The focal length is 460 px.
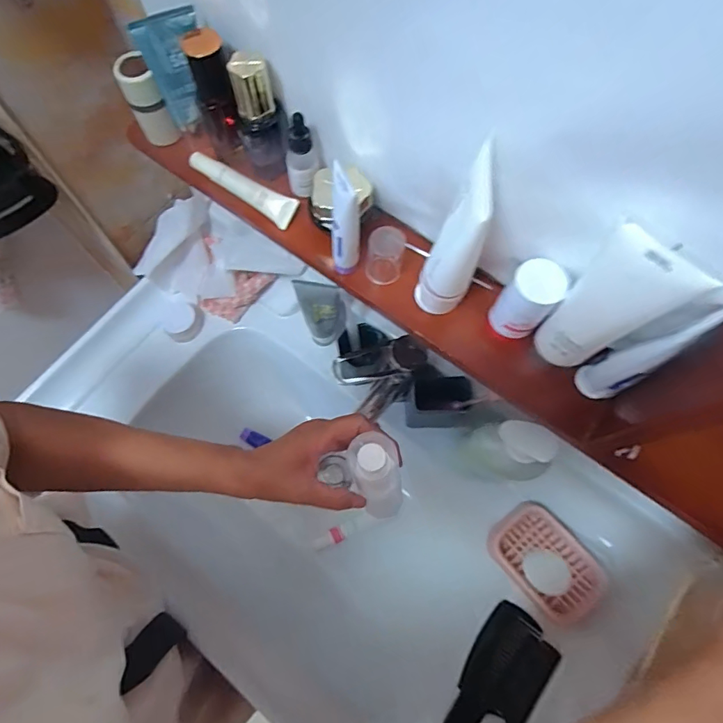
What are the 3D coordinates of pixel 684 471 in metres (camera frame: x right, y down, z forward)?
(0.260, 0.088, 0.401)

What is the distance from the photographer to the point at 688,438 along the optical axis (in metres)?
0.408

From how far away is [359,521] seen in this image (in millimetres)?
707

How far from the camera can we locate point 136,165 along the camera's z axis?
59.2cm

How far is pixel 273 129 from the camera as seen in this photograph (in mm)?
383

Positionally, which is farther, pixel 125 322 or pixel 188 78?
pixel 125 322

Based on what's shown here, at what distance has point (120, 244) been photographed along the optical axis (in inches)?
26.43

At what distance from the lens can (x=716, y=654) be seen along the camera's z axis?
0.290 meters

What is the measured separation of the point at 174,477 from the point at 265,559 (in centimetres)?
35.2

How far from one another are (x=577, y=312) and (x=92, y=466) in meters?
0.401

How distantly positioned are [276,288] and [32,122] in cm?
35.4

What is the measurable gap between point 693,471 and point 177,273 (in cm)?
64.9

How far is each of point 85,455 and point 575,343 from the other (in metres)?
0.397

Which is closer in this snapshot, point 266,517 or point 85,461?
point 85,461

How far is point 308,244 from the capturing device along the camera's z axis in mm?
427

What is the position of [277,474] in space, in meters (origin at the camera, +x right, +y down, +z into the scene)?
(-0.072, 0.093, 0.385)

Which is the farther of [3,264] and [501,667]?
[3,264]

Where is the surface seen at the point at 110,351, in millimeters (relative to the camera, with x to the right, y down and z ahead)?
(-374, -16, 653)

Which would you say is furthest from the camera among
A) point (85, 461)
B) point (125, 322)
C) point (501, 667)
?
point (125, 322)

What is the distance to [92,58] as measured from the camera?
462 millimetres

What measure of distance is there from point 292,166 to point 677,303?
304 mm

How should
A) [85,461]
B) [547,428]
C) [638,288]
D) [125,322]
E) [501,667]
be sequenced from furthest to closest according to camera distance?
[125,322] > [501,667] > [547,428] > [85,461] > [638,288]

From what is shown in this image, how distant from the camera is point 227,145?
0.428 metres
